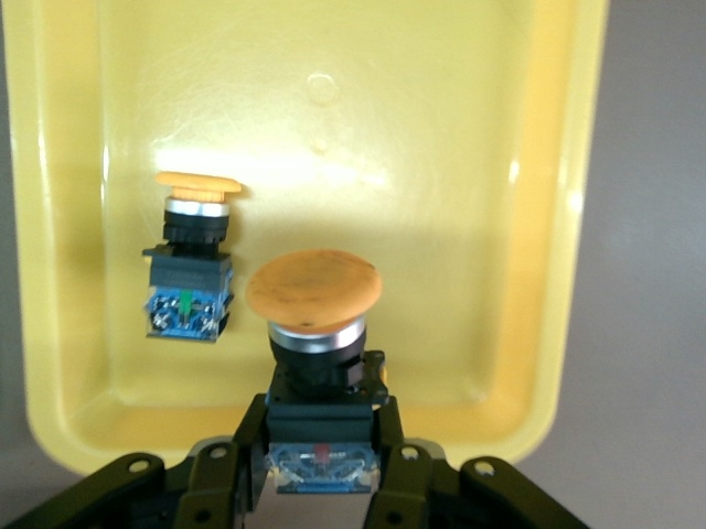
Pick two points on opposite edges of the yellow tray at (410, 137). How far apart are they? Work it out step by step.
Real span ≈ 26.6 cm
Edges: (19, 235), (577, 235)
Apparent span = 577 - 19 = 558 px
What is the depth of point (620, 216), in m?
0.250
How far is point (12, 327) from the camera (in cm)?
21.7
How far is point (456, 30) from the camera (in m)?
0.223
